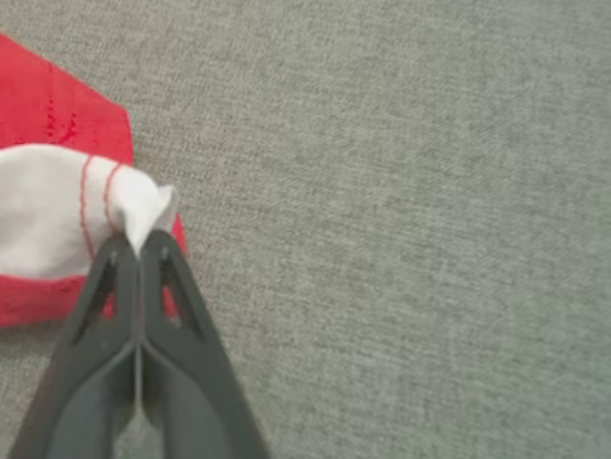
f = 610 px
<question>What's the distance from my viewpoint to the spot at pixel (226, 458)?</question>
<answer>Approx. 6.5 centimeters</answer>
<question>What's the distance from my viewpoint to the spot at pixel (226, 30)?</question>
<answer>Approx. 17.2 centimeters</answer>
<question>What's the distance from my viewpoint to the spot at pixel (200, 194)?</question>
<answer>Approx. 14.4 centimeters</answer>
